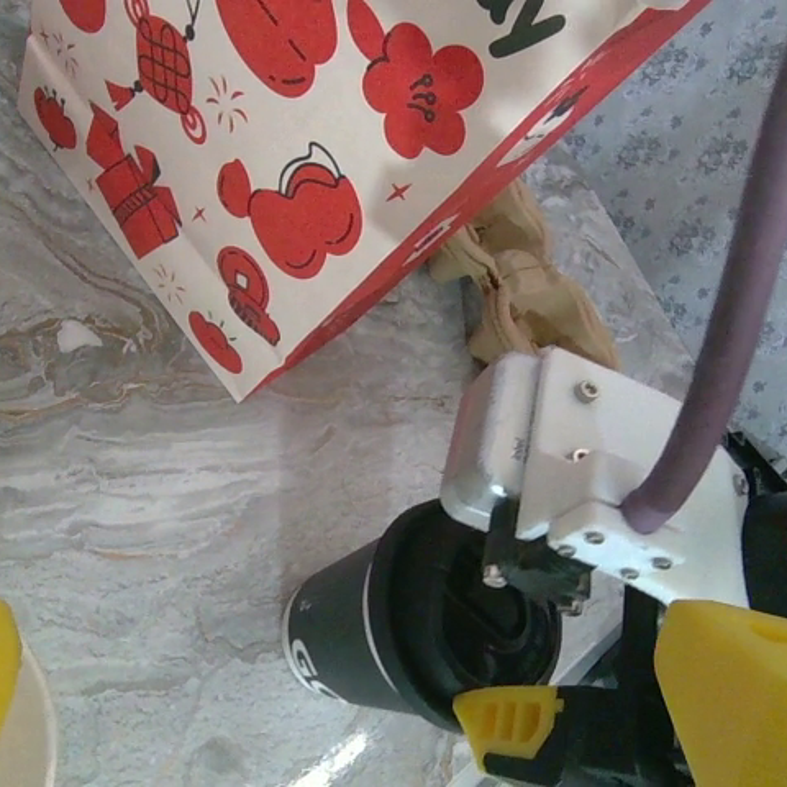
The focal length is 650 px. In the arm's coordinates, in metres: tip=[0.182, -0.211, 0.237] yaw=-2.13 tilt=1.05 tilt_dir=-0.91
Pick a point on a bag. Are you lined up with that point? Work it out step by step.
Bag: at (277, 154)
Going straight down, the gripper lands at: (60, 704)
Gap right in the picture ~ 0.020 m
Gap up in the picture ~ 0.186 m
Picture right, in the arm's axes = (cos(yaw), sin(yaw)) = (cos(-2.13), sin(-2.13)) = (-0.531, -0.848)
Picture up, in the arm's axes = (-sin(yaw), cos(yaw)) = (0.848, -0.531)
Move = gap right * picture right + gap up * picture up = 0.020 * (-0.531, -0.848) + 0.186 * (0.848, -0.531) = (0.147, -0.116) m
Goal = tip + move = (0.182, -0.211) + (0.147, -0.116) = (0.329, -0.327) m
Distance to move = sqrt(0.147**2 + (-0.116)**2) = 0.187 m
Lined up (within 0.02 m)? 0.187 >= 0.02, so no
